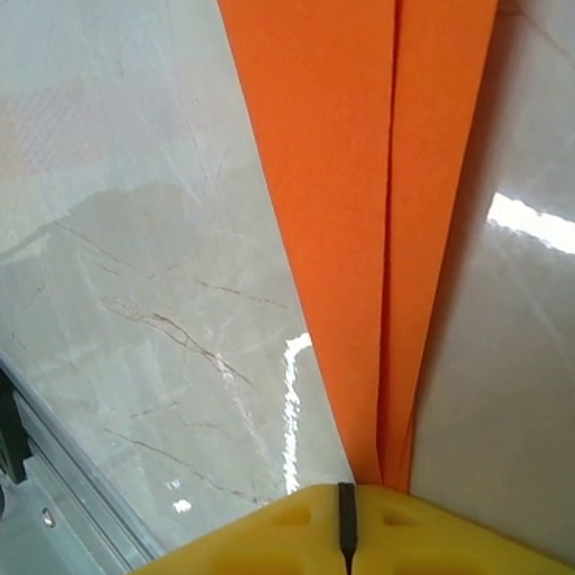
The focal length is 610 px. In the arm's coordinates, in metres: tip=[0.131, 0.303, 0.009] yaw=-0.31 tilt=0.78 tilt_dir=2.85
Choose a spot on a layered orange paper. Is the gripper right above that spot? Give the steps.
Layered orange paper: at (356, 14)
Going straight down, the gripper lands at: (365, 508)
Offset right in the picture ≈ 0.003 m
Offset up in the picture ≈ 0.070 m
Picture right, in the arm's axes = (cos(yaw), sin(yaw)) = (cos(-0.31), sin(-0.31)) = (0.952, -0.305)
Picture up, in the arm's axes = (-sin(yaw), cos(yaw)) = (0.305, 0.952)
Move = offset right × picture right + offset up × picture up = 0.003 × (0.952, -0.305) + 0.070 × (0.305, 0.952) = (0.024, 0.066) m
Goal = tip + move = (0.131, 0.303) + (0.024, 0.066) = (0.155, 0.369) m
Distance to move = √(0.024² + 0.066²) = 0.070 m
Lined up (within 0.02 m)? 0.070 ≥ 0.02, so no
